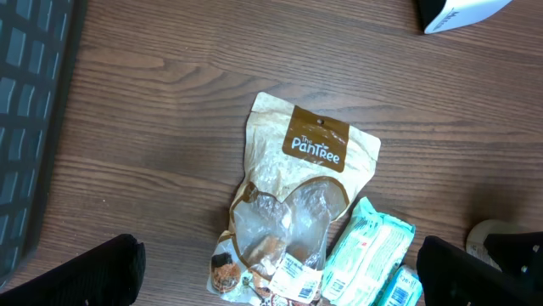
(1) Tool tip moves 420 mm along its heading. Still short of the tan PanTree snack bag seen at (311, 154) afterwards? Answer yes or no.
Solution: no
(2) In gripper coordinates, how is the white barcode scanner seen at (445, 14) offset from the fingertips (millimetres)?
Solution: right 183; up 78; forward 253
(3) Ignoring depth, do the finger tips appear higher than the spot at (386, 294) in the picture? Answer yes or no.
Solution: yes
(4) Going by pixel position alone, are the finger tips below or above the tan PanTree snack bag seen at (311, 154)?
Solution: below
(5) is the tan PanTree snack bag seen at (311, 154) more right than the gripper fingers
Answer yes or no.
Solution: yes
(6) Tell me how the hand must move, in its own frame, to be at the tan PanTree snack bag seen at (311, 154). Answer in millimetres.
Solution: right 41; down 54; forward 186
